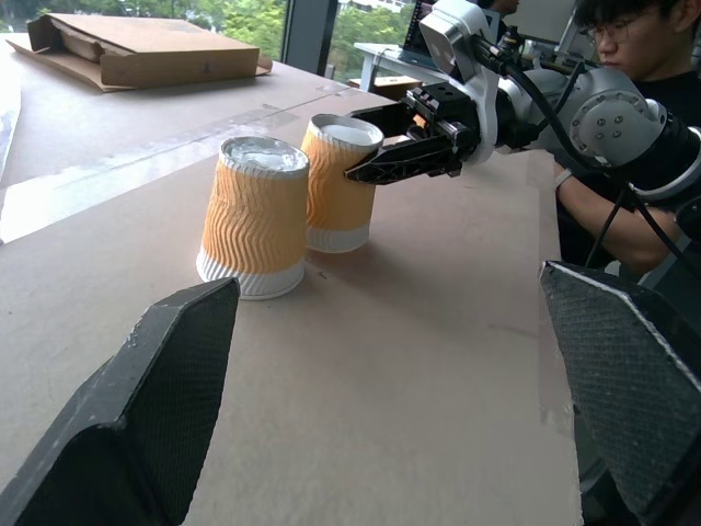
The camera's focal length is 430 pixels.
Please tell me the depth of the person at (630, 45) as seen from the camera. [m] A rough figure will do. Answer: 0.79 metres
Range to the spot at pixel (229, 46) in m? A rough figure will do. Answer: 0.60 metres
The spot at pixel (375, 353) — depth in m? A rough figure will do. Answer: 0.25 metres
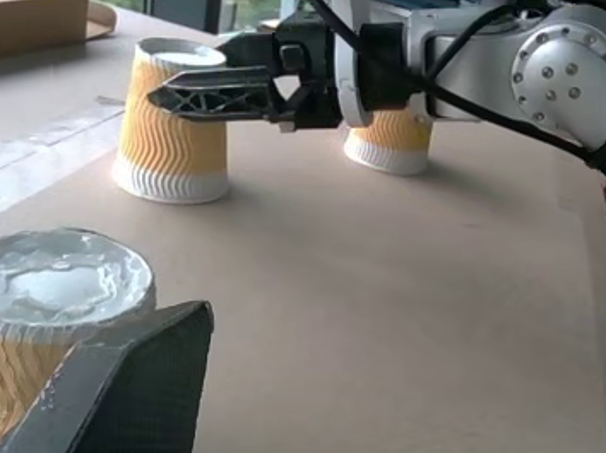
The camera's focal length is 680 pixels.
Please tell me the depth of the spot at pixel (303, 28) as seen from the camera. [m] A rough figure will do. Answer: 0.36 metres
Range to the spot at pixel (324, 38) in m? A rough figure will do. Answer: 0.36 metres
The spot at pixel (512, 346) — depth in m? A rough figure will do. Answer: 0.34 metres
